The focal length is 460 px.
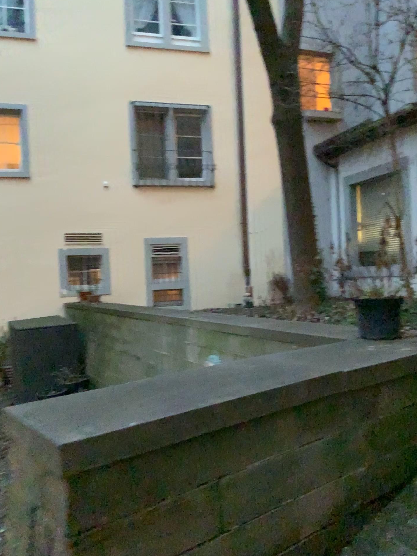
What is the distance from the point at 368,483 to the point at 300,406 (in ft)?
1.78

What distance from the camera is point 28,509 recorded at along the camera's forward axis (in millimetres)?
1223

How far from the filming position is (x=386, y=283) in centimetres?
258

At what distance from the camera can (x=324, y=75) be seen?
4.46 metres

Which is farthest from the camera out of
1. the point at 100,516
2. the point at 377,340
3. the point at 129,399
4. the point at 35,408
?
the point at 377,340

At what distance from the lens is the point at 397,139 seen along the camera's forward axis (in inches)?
179

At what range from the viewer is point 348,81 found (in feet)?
14.8

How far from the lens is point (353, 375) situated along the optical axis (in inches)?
72.1

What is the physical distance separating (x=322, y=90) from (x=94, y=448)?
426 cm

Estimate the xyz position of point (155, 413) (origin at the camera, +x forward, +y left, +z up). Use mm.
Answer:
(1275, 144, -371)

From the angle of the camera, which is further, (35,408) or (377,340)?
(377,340)

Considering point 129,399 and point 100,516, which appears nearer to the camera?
point 100,516

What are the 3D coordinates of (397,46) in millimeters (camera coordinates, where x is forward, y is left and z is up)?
(4067, -1668, 2044)

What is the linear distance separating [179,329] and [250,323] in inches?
39.7

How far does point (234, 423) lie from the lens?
1459 millimetres

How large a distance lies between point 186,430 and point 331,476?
0.72 metres

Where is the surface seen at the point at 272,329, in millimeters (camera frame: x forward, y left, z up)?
(3210, -440, -358)

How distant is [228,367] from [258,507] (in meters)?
0.53

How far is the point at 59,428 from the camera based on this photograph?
3.78ft

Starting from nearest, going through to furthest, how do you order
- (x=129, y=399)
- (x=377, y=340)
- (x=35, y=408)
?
(x=35, y=408), (x=129, y=399), (x=377, y=340)

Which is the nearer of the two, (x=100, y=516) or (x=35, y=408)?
(x=100, y=516)

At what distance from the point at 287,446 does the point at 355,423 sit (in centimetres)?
39

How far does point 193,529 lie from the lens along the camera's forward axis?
52.6 inches
